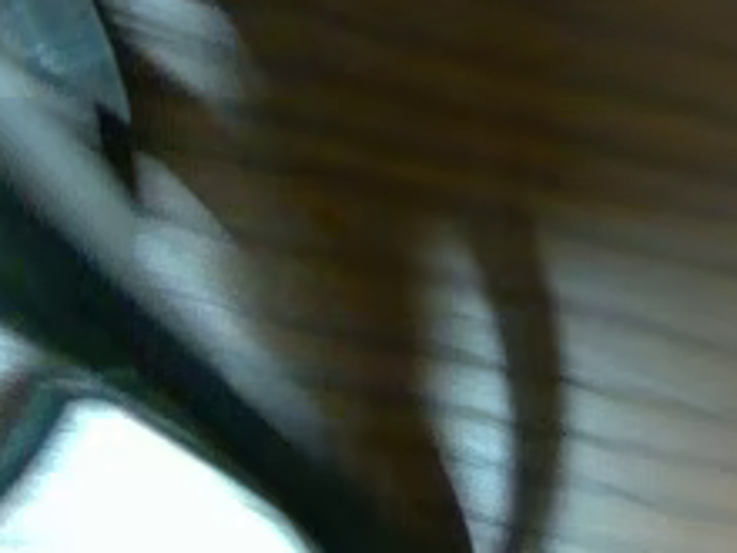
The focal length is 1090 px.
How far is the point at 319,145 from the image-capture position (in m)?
0.07

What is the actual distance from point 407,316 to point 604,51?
23 millimetres

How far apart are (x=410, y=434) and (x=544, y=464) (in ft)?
0.04

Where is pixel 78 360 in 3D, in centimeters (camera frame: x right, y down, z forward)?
(-2.0, 0.6, 8.1)

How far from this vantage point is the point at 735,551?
3.37 inches

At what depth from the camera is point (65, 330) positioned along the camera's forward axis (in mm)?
80

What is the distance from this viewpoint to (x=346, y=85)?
69mm

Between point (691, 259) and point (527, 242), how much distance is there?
0.037ft

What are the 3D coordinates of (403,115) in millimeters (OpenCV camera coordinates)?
(3, -10, 70)

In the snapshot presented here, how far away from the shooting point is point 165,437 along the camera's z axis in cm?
8.4

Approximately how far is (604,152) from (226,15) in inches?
0.96

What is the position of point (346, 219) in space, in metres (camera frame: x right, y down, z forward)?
(-0.001, -0.004, 0.074)

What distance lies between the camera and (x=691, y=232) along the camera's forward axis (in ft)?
0.23

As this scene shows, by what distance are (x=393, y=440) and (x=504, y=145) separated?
2.6cm

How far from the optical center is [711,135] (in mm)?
68

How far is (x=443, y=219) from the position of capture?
0.07m

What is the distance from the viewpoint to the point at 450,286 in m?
0.08

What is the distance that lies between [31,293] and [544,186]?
0.116 ft
